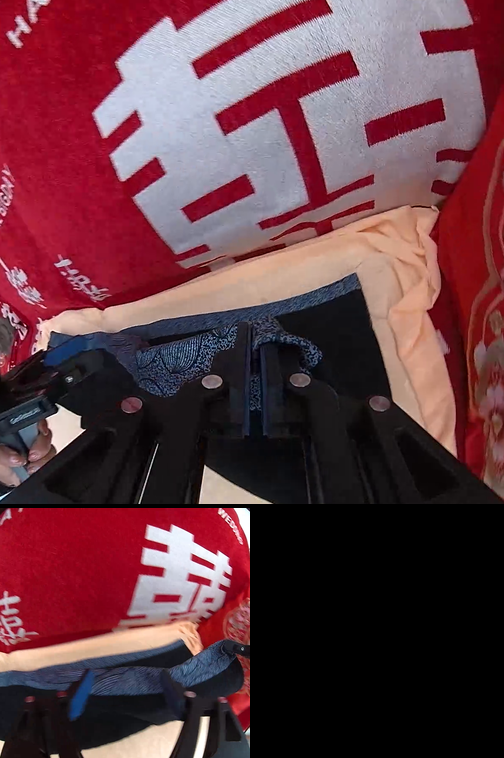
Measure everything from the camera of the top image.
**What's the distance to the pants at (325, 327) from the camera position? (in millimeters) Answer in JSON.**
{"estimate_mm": 241}

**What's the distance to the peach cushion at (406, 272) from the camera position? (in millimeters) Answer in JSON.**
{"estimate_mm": 228}

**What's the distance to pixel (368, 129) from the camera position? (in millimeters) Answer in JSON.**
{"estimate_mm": 175}

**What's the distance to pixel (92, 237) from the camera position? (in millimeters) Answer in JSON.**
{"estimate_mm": 289}

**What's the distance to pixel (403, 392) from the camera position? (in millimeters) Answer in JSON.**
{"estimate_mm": 180}

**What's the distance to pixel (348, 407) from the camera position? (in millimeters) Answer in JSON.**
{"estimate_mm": 71}

